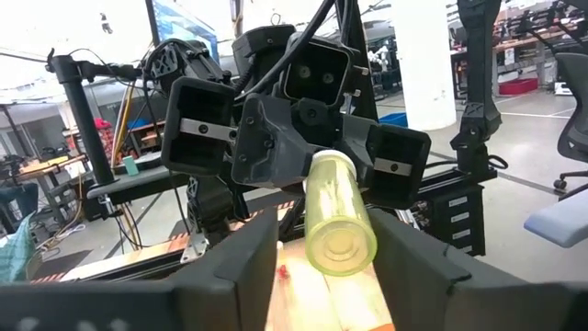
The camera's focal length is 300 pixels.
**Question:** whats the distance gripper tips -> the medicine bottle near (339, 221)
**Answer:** That's about 0.021 m.

